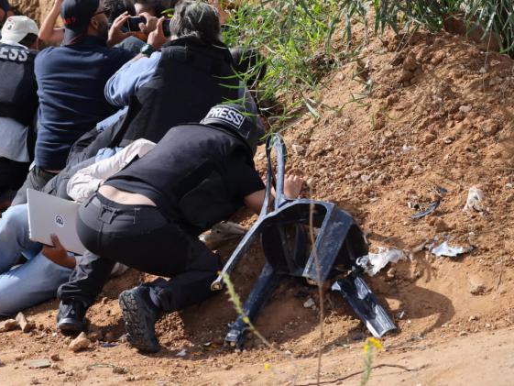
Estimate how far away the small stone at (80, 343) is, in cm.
971.1
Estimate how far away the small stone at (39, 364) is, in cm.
940.6
